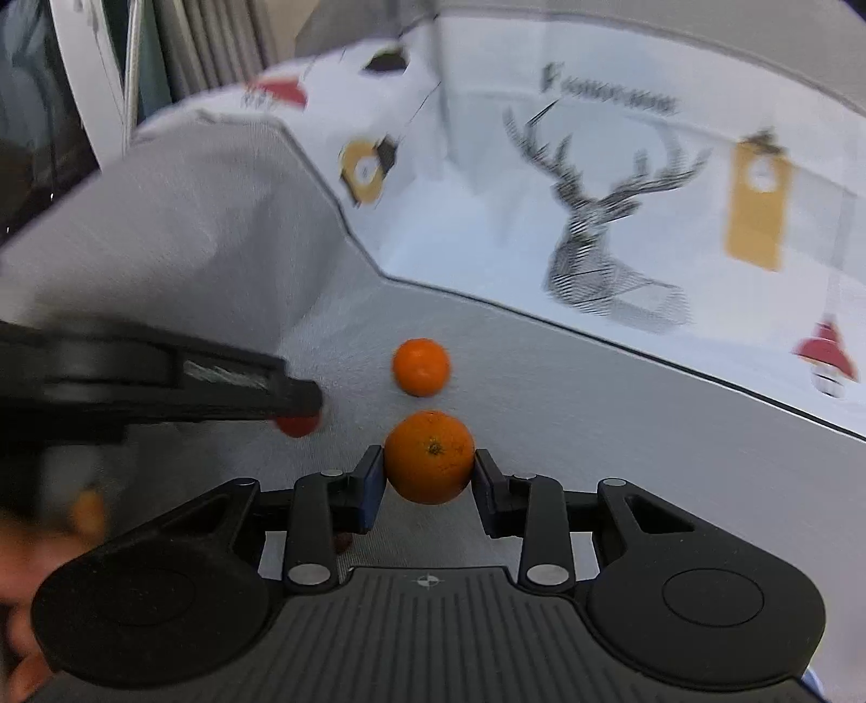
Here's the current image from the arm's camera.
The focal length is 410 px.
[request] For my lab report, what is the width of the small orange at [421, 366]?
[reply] 4 cm
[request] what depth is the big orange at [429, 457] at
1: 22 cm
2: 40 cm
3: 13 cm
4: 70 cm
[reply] 3
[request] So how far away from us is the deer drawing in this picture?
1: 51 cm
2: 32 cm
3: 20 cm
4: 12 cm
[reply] 2
